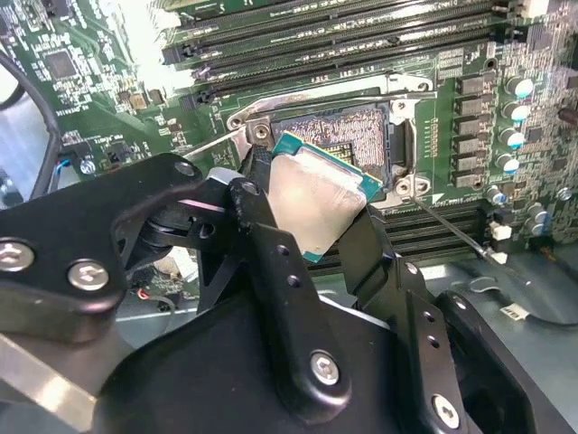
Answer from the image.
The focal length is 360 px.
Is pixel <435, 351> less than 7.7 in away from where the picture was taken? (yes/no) yes
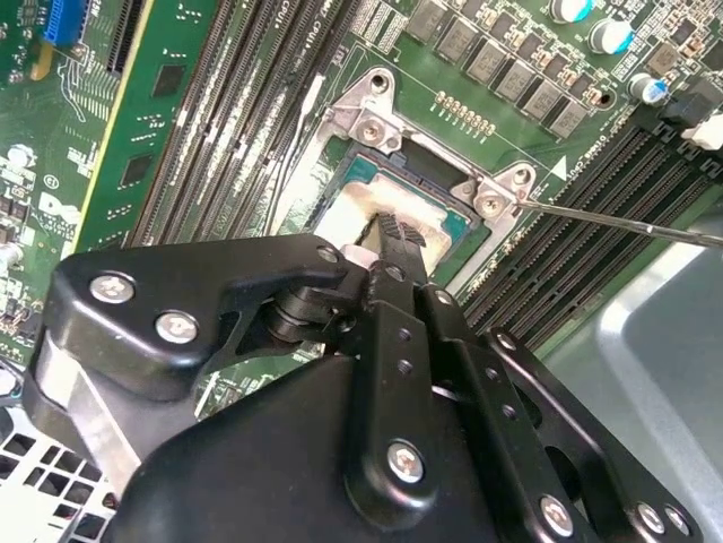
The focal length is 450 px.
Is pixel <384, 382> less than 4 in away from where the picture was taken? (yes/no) yes
